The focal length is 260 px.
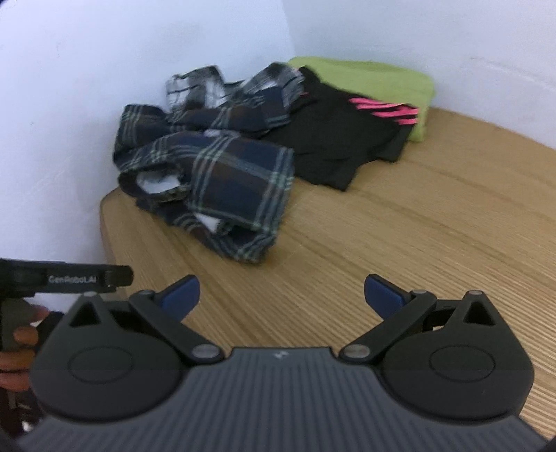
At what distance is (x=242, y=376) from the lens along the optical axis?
52 mm

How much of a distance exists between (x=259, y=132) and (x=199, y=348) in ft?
1.883

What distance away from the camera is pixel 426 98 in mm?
529

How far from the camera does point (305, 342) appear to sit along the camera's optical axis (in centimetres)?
28.2

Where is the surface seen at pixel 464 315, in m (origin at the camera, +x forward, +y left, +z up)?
(0.069, -0.061, -0.027)

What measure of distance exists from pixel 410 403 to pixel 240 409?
36 millimetres

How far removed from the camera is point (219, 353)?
62 mm

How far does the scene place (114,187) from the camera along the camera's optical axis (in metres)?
0.643

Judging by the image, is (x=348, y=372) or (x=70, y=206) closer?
(x=348, y=372)

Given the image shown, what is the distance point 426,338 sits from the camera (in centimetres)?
6.2

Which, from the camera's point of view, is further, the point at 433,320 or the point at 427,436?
the point at 433,320

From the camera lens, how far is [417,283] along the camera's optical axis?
0.300 m

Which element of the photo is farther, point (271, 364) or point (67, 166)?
point (67, 166)

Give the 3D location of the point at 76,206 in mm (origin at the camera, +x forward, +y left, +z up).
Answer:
(578, 610, 91)

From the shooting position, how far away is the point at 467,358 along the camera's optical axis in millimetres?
50

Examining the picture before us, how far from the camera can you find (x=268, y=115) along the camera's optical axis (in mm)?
565

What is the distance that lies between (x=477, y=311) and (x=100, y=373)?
4.85 inches

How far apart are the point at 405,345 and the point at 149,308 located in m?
0.083

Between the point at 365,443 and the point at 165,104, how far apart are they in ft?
2.793

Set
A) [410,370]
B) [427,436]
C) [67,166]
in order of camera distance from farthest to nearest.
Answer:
[67,166]
[410,370]
[427,436]

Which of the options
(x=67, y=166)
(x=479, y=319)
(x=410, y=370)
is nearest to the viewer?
(x=410, y=370)

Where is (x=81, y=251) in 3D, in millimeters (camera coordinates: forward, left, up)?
(623, 631, -47)
